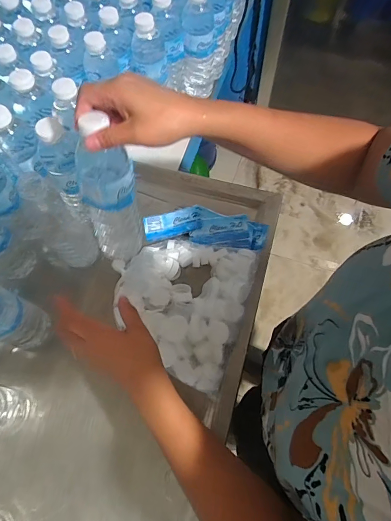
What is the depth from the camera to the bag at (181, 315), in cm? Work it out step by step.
Edges: (187, 240), (187, 385)
True span across the line of sight ≈ 22.2 cm
Span in the image = 385 - 240 = 145 px
Focal length ≈ 360 px
Depth = focal length · true span / span in the image = 360 · 22.2 / 145 = 55.1 cm
